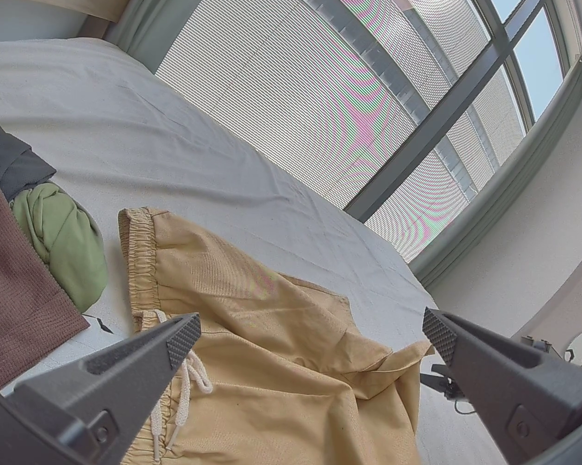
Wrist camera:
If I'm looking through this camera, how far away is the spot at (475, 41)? 96.0 cm
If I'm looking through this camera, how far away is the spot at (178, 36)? 75.6 cm
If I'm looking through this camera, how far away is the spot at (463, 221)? 150.0 cm
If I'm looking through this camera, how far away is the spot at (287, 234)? 59.2 cm
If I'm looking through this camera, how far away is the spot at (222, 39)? 81.1 cm
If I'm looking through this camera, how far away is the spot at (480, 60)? 100.6 cm
